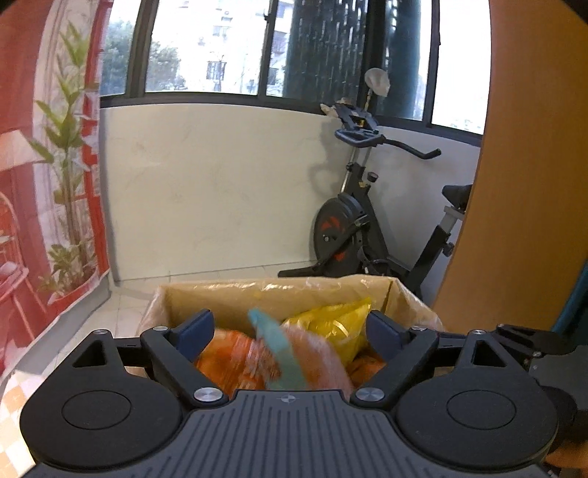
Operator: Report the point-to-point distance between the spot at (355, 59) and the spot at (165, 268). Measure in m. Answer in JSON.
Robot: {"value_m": 1.90}
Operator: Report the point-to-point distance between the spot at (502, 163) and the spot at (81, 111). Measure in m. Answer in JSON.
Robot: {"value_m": 1.39}
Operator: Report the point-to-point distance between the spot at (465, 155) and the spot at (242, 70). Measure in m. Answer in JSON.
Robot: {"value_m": 1.29}
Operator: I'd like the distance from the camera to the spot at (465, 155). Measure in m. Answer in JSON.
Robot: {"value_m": 0.98}
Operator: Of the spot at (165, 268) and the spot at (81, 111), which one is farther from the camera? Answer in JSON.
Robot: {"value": "spot at (165, 268)"}
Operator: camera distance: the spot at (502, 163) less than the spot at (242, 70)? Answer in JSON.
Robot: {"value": true}
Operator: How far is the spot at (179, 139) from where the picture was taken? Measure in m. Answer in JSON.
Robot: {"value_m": 1.26}
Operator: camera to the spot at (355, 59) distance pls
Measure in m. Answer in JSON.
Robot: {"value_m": 1.58}
